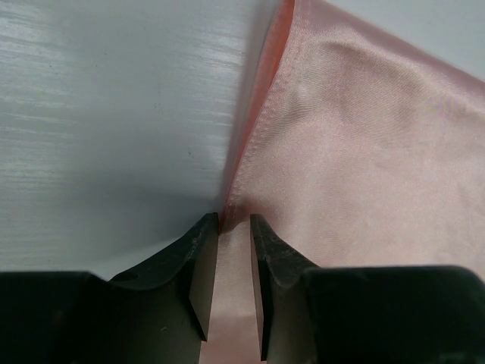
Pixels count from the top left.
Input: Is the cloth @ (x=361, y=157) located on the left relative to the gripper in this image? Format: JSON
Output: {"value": false}
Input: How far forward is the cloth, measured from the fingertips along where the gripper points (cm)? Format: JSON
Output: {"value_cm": 3.4}
